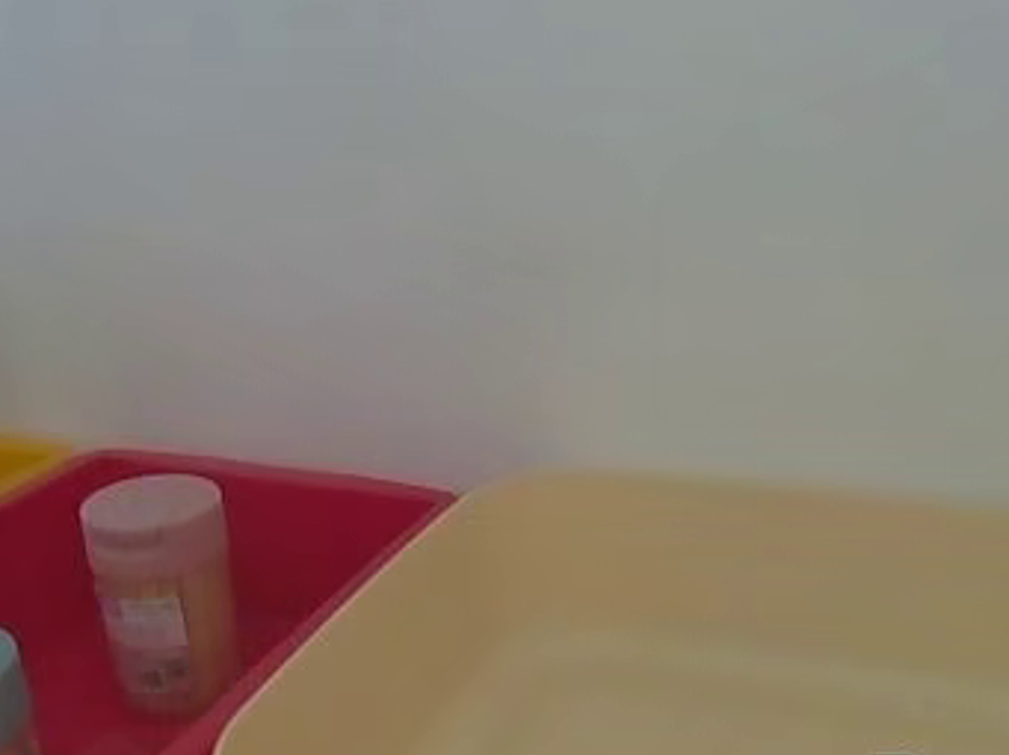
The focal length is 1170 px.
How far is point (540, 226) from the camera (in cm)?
44.0
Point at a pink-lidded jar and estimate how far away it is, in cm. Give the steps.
Position in the image: (149, 528)
Edges: (101, 605), (229, 584)
Span in the image = √((229 − 101)² + (605 − 584)²) = 130 px
Physical span ≈ 4.5 cm
Distance = focal length × physical span / span in the image = 1170 × 4.5 / 130 = 40.5 cm
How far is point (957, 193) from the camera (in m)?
0.393
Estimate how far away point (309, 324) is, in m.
0.483
